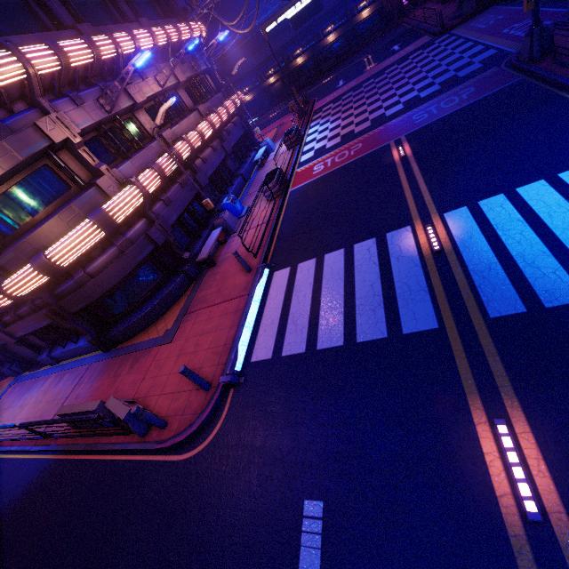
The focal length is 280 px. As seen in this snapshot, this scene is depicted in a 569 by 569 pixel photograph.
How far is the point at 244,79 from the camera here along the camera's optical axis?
45969mm

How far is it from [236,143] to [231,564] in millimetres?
23772

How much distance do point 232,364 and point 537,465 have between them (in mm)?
6480

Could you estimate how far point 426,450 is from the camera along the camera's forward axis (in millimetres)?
4559

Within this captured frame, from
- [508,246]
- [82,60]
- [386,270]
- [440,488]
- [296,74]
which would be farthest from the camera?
[296,74]

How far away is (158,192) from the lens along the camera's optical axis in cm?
1330

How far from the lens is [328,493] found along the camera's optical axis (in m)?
4.85

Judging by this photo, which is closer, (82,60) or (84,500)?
(84,500)

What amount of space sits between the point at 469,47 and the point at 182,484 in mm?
24470

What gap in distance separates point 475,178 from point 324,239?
4890 millimetres

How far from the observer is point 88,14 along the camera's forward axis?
13430mm

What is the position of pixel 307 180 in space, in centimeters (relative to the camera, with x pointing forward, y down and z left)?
(1538, -560, -123)

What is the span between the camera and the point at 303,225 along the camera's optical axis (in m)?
12.1

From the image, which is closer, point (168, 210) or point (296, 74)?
point (168, 210)

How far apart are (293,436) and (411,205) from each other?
759 centimetres

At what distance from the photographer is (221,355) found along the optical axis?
8617 mm

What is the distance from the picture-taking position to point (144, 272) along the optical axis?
1258 centimetres

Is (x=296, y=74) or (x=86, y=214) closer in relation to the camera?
(x=86, y=214)

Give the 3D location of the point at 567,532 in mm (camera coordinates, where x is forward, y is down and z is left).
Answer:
(3322, 2902, -3307)

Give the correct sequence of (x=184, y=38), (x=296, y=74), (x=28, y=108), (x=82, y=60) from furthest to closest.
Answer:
(x=296, y=74), (x=184, y=38), (x=82, y=60), (x=28, y=108)

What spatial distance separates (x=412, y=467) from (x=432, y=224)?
616 centimetres

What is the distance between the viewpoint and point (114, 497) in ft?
23.8

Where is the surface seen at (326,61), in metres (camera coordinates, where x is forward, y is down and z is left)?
(39.56, -30.97, -5.87)
